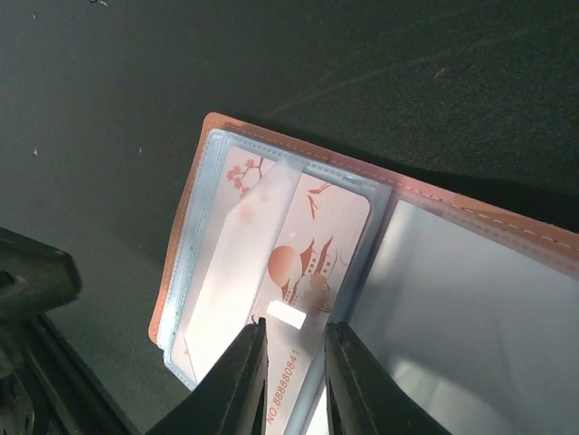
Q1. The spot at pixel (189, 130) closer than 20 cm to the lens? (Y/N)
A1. Y.

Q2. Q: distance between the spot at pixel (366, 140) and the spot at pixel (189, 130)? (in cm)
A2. 8.7 cm.

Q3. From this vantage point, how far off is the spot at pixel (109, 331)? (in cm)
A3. 19.9 cm.

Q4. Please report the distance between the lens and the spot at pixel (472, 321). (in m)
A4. 0.083 m.

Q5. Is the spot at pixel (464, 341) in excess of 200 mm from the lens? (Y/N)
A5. N.

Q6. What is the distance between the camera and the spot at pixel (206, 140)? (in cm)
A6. 13.3 cm.

